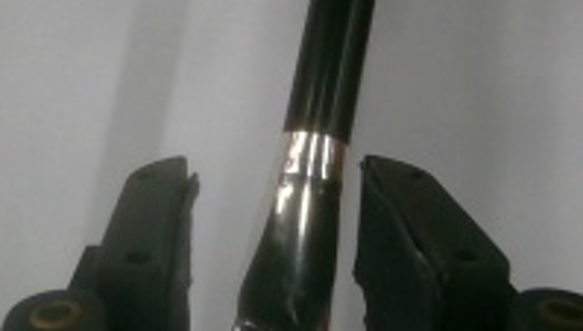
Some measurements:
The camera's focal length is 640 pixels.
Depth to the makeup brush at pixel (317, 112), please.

4.3 inches

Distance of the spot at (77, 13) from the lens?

6.7 inches

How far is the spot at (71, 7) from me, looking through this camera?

6.7 inches

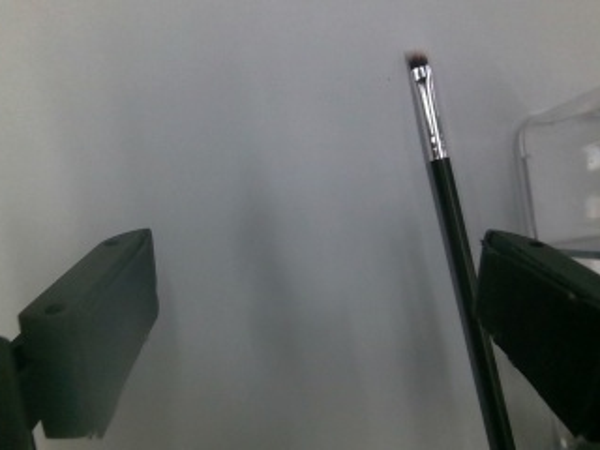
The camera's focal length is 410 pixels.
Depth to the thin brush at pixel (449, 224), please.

5.2 inches

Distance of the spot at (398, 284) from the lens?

5.2 inches

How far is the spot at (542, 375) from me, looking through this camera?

3.0 inches

